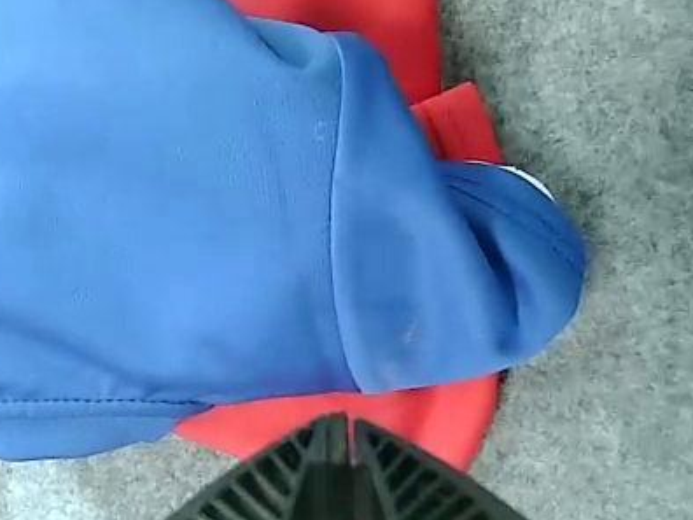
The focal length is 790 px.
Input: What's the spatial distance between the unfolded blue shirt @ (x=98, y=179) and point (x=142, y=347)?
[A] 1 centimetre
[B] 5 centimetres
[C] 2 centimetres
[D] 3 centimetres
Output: B
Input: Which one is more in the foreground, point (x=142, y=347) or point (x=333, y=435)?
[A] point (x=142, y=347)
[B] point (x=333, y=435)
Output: B
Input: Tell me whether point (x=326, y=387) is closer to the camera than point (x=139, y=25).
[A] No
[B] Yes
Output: A
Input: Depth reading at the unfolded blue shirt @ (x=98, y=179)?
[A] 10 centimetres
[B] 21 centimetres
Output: B
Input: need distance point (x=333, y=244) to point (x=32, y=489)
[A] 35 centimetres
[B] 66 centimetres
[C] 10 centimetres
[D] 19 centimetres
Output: D
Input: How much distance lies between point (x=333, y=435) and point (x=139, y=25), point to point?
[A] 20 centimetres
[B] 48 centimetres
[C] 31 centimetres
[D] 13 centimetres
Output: D
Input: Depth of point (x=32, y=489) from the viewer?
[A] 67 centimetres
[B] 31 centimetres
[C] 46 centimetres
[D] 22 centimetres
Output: B
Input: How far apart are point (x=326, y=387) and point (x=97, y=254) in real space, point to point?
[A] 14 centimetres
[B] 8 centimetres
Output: B
